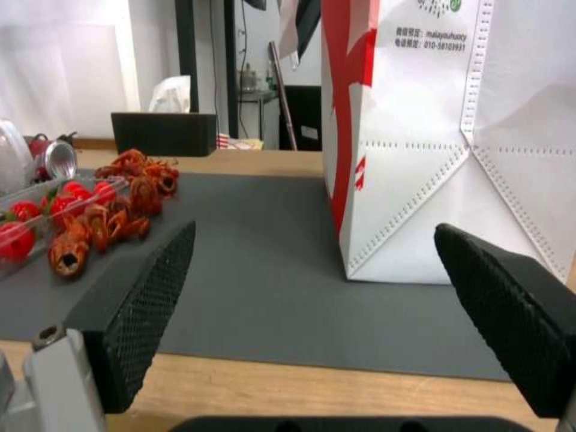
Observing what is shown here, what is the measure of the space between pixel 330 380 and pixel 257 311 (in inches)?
2.96

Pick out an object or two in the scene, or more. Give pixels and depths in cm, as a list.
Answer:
- crushed red can [57,157]: 49.3 cm
- bag [449,150]: 22.9 cm

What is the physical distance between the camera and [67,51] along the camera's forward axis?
71.8 centimetres

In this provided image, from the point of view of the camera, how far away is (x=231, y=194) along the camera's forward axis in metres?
0.466

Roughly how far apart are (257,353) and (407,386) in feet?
0.303

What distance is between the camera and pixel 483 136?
22.6 centimetres

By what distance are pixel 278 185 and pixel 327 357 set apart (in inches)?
13.34

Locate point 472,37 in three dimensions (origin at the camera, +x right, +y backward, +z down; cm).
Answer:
(13.5, -21.1, -9.8)

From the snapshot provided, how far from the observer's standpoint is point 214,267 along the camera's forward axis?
0.282 meters

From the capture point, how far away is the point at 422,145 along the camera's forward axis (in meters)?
0.229

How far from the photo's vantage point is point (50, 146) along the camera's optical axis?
48.3 cm

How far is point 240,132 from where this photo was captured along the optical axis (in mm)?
1754

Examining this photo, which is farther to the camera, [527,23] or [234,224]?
[234,224]

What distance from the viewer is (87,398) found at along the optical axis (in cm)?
6.0

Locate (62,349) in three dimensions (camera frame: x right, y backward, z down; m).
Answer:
(-0.050, -0.063, 0.022)

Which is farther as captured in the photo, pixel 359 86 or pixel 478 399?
pixel 359 86

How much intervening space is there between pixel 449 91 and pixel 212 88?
1.052 metres

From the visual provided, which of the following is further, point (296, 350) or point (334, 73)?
point (334, 73)
